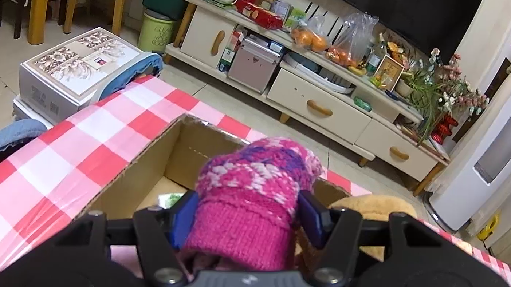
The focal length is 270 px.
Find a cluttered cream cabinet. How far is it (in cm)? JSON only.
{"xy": [310, 96], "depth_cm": 123.5}
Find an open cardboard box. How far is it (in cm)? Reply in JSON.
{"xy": [142, 164], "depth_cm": 20.1}
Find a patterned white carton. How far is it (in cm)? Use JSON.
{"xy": [77, 67], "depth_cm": 39.2}
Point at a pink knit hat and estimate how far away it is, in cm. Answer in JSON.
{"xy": [251, 196], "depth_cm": 11.5}
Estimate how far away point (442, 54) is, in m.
1.169
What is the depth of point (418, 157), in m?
1.240
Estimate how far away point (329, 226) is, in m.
0.095
